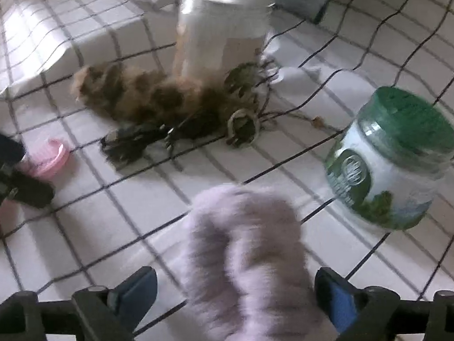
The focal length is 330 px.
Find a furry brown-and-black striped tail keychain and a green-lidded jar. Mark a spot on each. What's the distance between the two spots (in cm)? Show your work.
Furry brown-and-black striped tail keychain: pixel (162, 106), depth: about 23.8 cm
Green-lidded jar: pixel (390, 160), depth: about 18.0 cm
Offset across the image: about 15.4 cm
Depth offset = 23.8 - 18.0 = 5.8 cm
Straight-line distance = sqrt(offset across the image^2 + depth offset^2) = sqrt(15.4^2 + 5.8^2) = 16.5 cm
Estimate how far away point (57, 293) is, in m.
0.152
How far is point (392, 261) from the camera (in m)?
0.208
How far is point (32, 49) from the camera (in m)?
0.291
